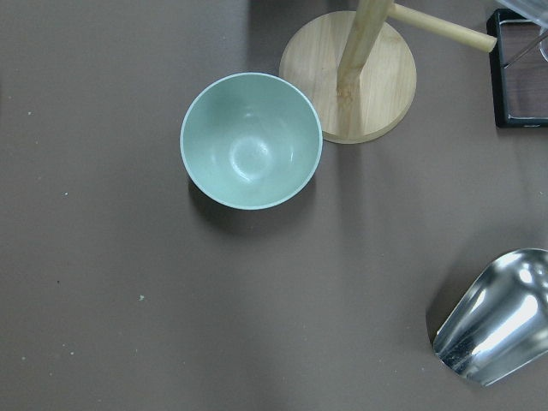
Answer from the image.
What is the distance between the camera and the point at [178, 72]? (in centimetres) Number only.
44.5
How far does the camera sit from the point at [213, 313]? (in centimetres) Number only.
40.8
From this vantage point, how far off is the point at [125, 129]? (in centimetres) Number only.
43.6
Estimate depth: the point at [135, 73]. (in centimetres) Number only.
44.5
